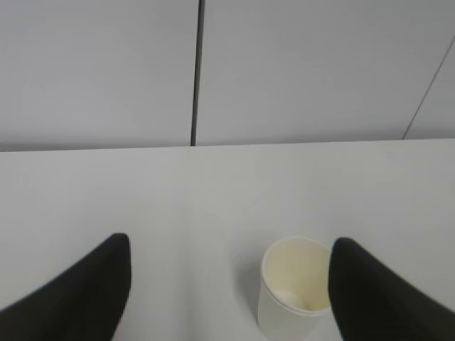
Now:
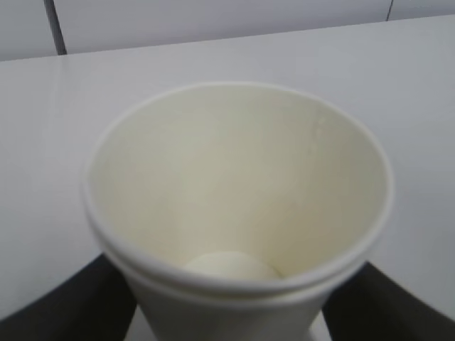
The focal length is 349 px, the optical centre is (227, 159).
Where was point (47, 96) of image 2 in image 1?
[192, 182]
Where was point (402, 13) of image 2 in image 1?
[419, 130]
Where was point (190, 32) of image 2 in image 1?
[269, 135]
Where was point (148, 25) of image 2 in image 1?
[244, 131]
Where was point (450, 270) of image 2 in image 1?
hidden
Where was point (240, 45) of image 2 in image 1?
[300, 151]
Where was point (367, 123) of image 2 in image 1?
[366, 230]
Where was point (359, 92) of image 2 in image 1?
[368, 205]
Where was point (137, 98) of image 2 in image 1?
[239, 190]
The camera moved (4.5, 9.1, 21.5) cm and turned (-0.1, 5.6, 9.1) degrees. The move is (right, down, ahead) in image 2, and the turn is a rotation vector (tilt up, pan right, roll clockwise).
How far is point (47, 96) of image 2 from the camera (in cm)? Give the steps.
Same point in image 1: (192, 182)
Lens distortion: small
With the camera's turn undone = (192, 182) rotated by (0.1, -5.6, -9.1) degrees = (161, 190)
Disparity in x = 161 - 47 = 114 px
Pixels from centre = 161 - 227 = -66 px
Depth = (focal length * move right - pixels from centre * move ahead) / disparity = (349 * 4.5 - (-66) * 21.5) / 114 = (1570.5 - (-1419)) / 114 = 2989.5 / 114 = 26.2 cm
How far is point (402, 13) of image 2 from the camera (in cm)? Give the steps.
Same point in image 1: (419, 130)
Lens distortion: small
With the camera's turn undone = (419, 130) rotated by (0.1, -5.6, -9.1) degrees = (370, 105)
Disparity in y = 105 - 13 = 92 px
Pixels from centre = 105 - 159 = -54 px
Depth = (focal length * move down - pixels from centre * move ahead) / disparity = (349 * 9.1 - (-54) * 21.5) / 92 = (3175.9 - (-1161)) / 92 = 4336.9 / 92 = 47.1 cm
